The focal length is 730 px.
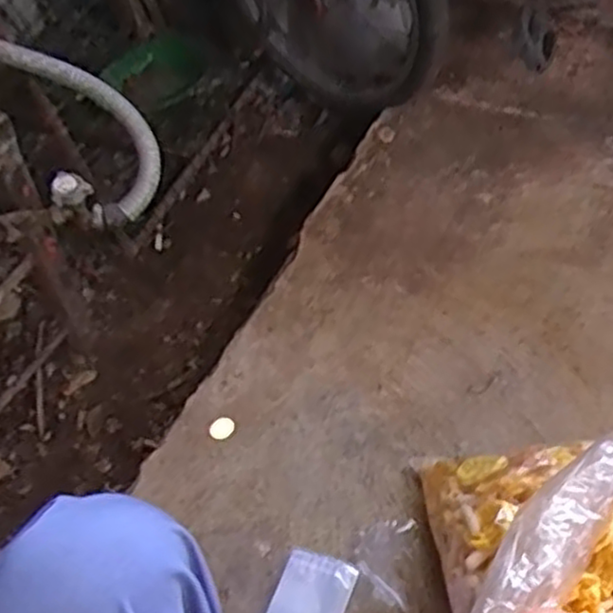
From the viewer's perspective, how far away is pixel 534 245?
36.83 inches

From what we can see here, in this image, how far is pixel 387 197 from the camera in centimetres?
103.7

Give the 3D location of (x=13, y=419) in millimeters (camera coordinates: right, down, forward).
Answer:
(-367, 150, 1004)

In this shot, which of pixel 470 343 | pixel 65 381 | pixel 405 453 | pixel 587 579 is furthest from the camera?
pixel 65 381

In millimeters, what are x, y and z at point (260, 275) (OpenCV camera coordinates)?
(-60, -40, 1078)

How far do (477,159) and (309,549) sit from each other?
601 millimetres

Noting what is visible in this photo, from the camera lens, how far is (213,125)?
1.288m

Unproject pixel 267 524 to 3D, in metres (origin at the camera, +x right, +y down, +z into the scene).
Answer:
(-0.040, 0.230, 0.766)

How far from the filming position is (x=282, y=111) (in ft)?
4.328

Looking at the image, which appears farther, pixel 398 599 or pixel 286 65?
pixel 286 65

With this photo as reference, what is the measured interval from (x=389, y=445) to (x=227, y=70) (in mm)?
790

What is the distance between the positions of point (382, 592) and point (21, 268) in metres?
0.536

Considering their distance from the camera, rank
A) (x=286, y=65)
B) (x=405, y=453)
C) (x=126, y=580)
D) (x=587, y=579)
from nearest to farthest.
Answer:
(x=126, y=580) → (x=587, y=579) → (x=405, y=453) → (x=286, y=65)

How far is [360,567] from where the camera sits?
2.304ft

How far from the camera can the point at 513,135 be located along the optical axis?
1.068 metres

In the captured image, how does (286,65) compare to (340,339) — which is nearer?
(340,339)

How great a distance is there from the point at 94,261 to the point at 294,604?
62.7 centimetres

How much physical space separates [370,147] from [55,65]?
42.5 cm

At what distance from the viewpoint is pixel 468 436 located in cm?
78.6

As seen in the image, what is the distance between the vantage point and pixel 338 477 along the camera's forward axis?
2.568ft

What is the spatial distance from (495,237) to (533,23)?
26.1 cm

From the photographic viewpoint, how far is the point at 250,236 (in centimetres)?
113.0

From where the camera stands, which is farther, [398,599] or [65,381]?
[65,381]
